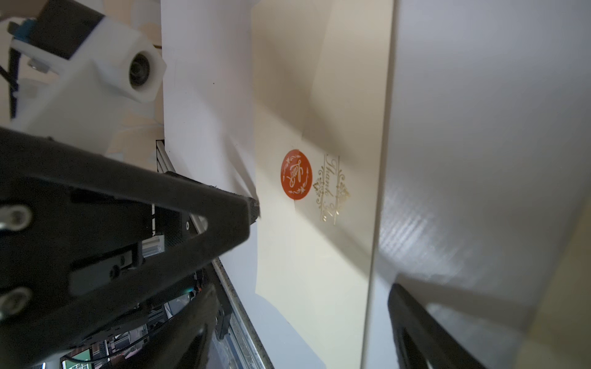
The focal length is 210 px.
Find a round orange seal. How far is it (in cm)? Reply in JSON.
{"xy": [296, 169], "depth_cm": 13.6}
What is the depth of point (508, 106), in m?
0.061
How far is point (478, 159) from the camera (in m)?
0.069
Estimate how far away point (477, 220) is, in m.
0.071
